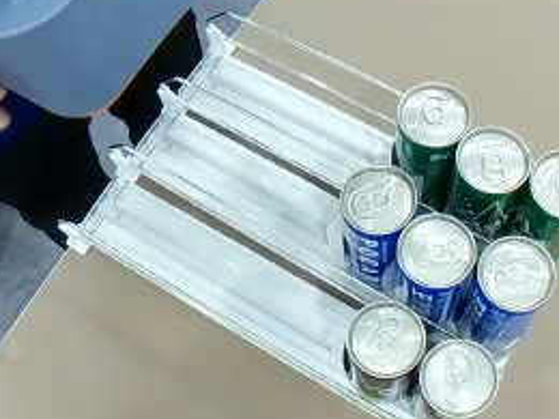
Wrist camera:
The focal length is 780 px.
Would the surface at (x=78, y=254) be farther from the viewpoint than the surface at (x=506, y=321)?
yes

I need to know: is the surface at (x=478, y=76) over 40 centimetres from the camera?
yes

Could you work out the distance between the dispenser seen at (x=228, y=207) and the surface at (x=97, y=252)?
about 12.5 centimetres

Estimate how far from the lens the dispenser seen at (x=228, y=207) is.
about 67.1 centimetres

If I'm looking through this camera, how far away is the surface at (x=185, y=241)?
about 66.4 centimetres

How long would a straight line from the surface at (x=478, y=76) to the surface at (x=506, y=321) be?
about 28.8 centimetres

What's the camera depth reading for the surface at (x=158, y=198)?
about 68.5 centimetres

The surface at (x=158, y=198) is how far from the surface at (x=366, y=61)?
about 23.1 centimetres

